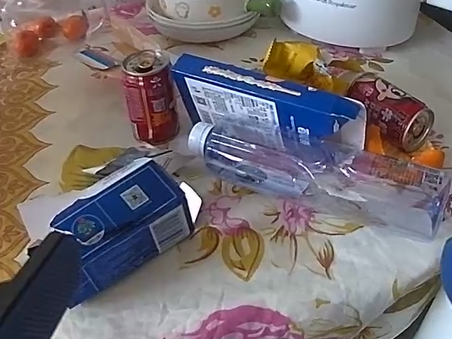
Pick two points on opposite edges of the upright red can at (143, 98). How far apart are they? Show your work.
Actual size: about 4.9 cm
Endpoints: (126, 102), (174, 93)
Apparent size = sqrt((174 - 126)^2 + (102 - 93)^2) = 49 px
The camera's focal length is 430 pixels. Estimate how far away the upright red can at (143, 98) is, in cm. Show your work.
Depth = focal length * actual size / apparent size = 430 * 4.9 / 49 = 43.0 cm
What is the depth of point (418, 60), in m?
0.579
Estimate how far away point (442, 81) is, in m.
0.536
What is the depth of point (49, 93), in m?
0.504
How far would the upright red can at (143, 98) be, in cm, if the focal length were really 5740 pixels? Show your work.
Depth = focal length * actual size / apparent size = 5740 * 4.9 / 49 = 574.0 cm
